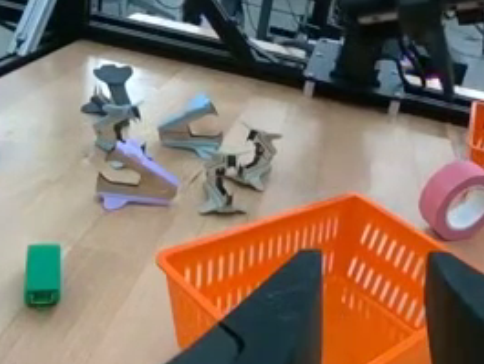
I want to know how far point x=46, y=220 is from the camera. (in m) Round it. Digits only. 0.41
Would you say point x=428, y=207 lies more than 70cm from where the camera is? Nope.
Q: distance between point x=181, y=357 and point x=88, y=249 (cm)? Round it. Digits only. 33
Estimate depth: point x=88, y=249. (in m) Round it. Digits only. 0.38
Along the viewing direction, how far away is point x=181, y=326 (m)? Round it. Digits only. 0.29
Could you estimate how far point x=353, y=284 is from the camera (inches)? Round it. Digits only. 15
